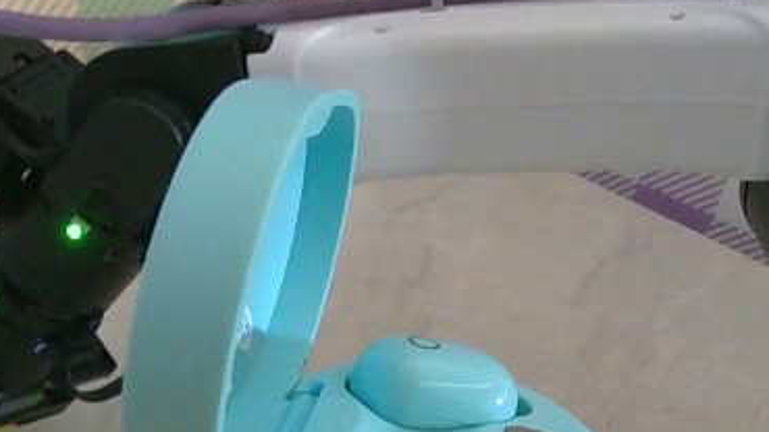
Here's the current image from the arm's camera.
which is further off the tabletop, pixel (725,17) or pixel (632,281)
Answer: Pixel (725,17)
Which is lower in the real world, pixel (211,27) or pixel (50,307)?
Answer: Pixel (50,307)
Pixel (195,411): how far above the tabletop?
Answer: Approximately 0.285m
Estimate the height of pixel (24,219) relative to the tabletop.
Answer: Approximately 0.162m
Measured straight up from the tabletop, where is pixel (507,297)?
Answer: Approximately 0.000m
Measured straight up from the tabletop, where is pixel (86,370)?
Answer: Approximately 0.068m
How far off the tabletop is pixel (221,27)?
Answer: Approximately 0.247m
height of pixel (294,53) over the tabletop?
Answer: Approximately 0.247m
